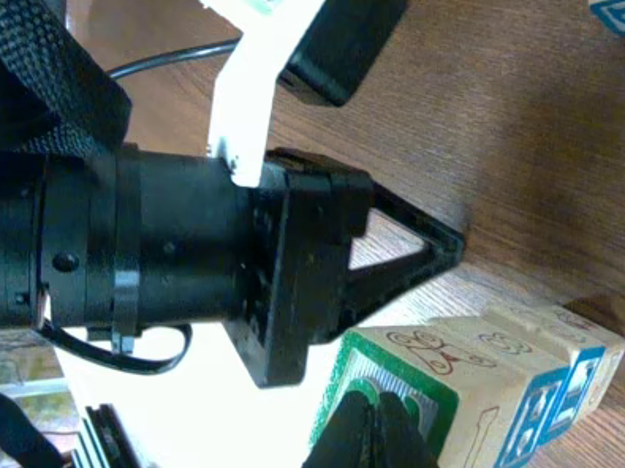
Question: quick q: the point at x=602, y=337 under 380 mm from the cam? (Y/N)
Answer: Y

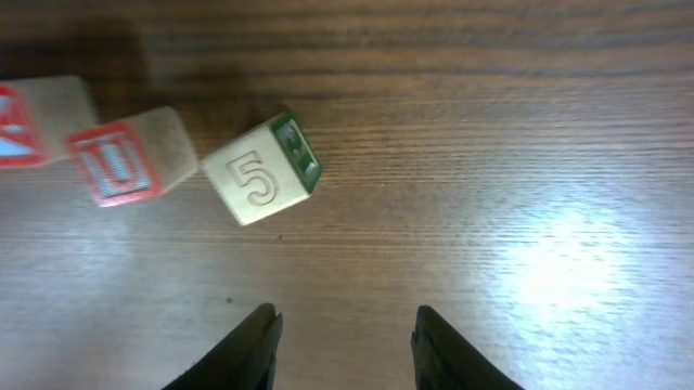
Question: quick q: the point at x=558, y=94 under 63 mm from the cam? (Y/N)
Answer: N

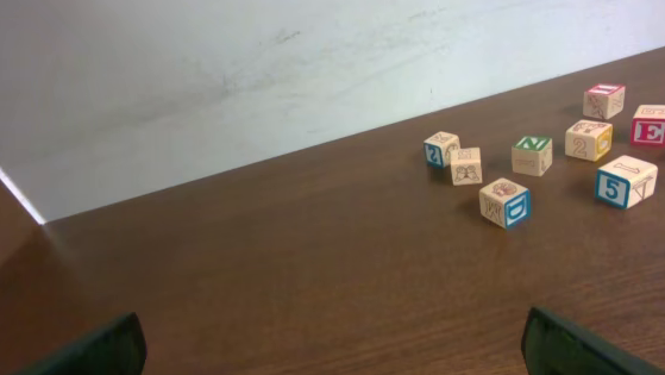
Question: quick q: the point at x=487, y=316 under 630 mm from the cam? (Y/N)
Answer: Y

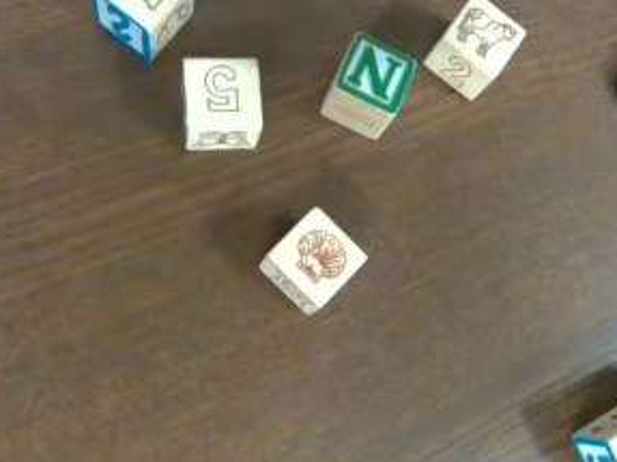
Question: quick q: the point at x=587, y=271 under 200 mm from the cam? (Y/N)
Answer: N

